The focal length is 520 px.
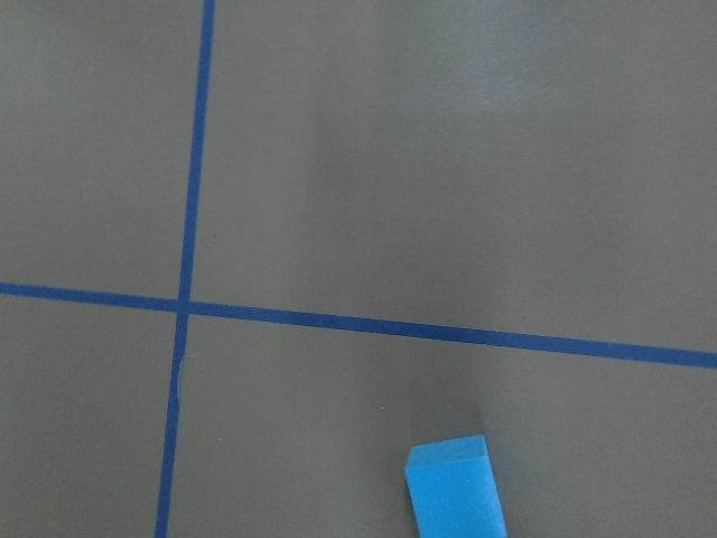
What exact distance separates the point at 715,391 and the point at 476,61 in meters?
0.270

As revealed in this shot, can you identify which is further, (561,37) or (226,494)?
(226,494)

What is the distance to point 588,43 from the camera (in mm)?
352

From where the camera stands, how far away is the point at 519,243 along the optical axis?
1.164 feet

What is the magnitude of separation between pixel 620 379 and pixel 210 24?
1.308 feet

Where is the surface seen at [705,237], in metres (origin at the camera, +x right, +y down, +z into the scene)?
(0.223, -0.019, 0.332)

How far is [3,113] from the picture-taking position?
0.441m

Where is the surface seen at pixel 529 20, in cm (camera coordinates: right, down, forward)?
(11.9, -17.2, 36.0)

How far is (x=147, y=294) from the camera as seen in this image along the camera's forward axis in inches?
15.99

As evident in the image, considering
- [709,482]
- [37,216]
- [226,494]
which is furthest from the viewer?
[37,216]

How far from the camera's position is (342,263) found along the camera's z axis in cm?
37.8

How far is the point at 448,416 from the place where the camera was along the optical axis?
36.0cm

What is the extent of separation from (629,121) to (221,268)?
306mm

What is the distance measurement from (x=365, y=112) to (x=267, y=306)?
161mm

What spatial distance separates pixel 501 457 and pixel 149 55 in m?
0.407

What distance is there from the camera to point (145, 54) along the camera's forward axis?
1.368 ft

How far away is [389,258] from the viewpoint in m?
0.372

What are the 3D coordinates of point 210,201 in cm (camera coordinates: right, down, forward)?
(-11.5, -5.1, 40.0)

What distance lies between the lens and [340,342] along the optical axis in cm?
37.6

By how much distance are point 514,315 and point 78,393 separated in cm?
34.3

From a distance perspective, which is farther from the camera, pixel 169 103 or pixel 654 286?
pixel 169 103

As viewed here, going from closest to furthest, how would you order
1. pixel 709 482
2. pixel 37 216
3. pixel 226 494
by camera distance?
pixel 709 482 < pixel 226 494 < pixel 37 216

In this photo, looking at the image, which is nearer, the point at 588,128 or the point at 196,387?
the point at 588,128
